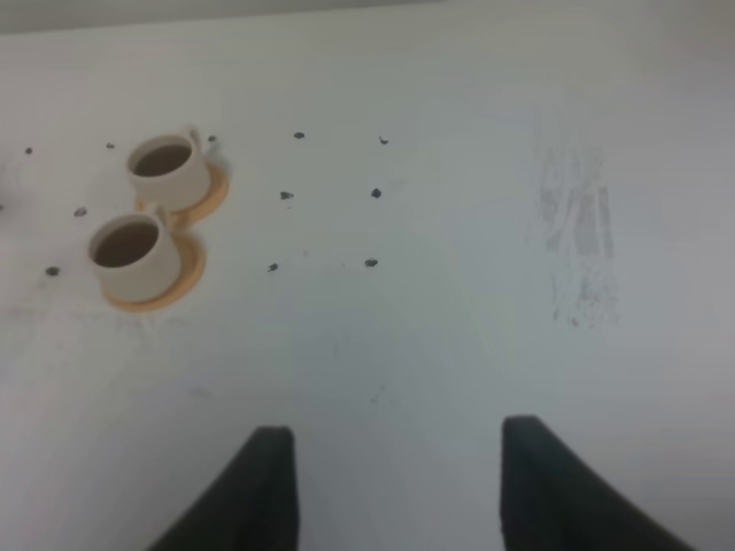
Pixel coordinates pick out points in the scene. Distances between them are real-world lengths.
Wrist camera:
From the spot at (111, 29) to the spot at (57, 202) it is 27.6 centimeters.
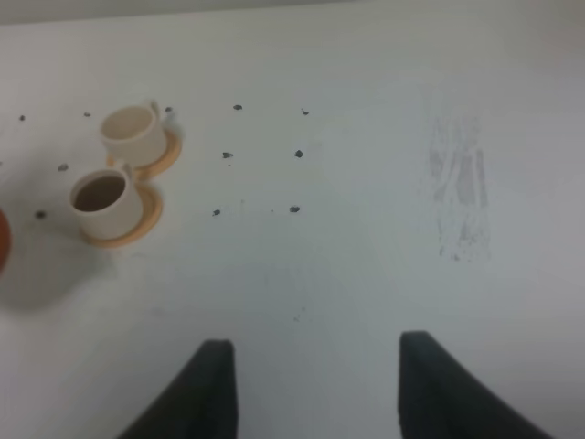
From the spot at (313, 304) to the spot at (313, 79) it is 28.5 centimeters.
